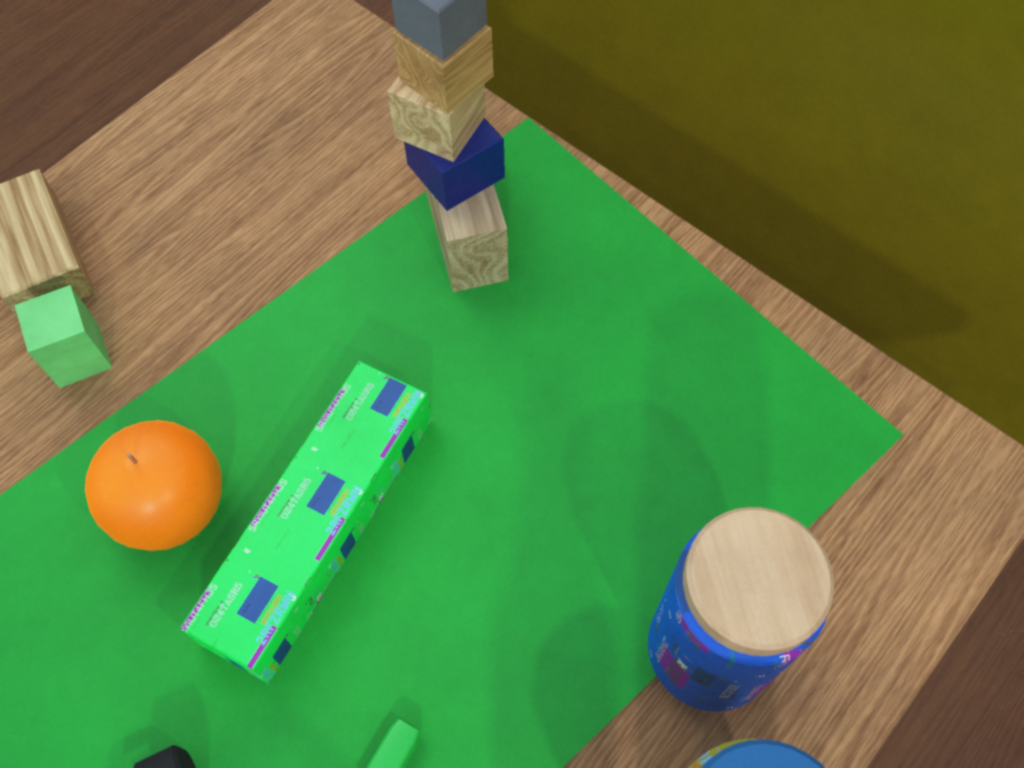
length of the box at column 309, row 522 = 7.0 in.
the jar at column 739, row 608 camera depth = 17.2 in.
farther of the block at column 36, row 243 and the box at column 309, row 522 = The block.
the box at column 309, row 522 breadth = 2.2 in.
